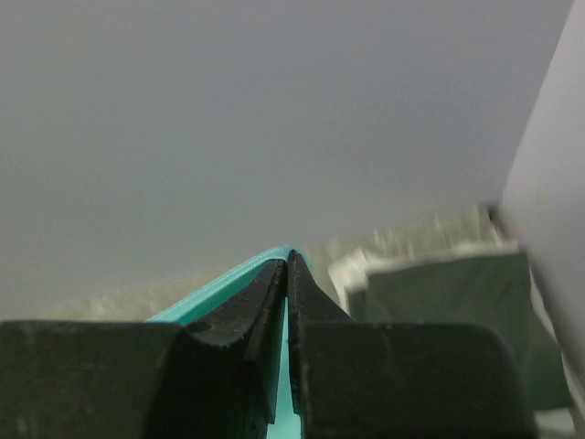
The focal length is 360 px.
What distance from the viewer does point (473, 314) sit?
0.460 metres

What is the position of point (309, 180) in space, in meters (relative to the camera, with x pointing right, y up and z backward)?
(0.013, 0.049, -0.475)

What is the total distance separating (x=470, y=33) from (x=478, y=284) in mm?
310

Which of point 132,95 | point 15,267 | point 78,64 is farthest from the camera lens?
point 15,267

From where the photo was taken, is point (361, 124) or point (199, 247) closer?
point (361, 124)

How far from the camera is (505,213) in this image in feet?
1.842

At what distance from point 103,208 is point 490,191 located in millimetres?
549

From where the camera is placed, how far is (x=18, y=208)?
454 millimetres

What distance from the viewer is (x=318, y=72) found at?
35.2 centimetres

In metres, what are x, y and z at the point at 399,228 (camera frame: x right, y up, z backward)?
(0.164, -0.017, -0.587)

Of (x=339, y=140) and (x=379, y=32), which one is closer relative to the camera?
(x=379, y=32)

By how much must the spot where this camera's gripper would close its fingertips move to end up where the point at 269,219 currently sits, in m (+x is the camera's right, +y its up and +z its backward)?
(-0.040, 0.017, -0.383)

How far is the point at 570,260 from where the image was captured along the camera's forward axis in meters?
0.413

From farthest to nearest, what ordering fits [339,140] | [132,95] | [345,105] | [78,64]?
[339,140]
[345,105]
[132,95]
[78,64]

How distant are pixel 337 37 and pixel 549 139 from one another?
0.267 m

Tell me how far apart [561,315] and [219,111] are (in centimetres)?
49.4

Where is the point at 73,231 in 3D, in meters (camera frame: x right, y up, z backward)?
(-0.321, -0.020, -0.506)

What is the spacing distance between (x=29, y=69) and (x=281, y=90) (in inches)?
8.97

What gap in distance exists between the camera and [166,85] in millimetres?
345

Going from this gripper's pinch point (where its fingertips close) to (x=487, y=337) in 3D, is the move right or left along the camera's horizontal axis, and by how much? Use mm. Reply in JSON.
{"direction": "right", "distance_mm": 23}

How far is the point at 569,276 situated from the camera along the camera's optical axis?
1.394 ft

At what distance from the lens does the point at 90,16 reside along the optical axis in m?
0.290

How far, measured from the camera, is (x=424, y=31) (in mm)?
330

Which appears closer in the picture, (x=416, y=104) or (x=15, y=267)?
(x=416, y=104)

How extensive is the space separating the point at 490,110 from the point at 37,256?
2.169 feet

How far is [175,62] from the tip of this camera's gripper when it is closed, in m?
0.264

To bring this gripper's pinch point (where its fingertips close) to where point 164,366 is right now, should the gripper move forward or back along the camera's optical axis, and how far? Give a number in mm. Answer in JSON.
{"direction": "back", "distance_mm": 113}
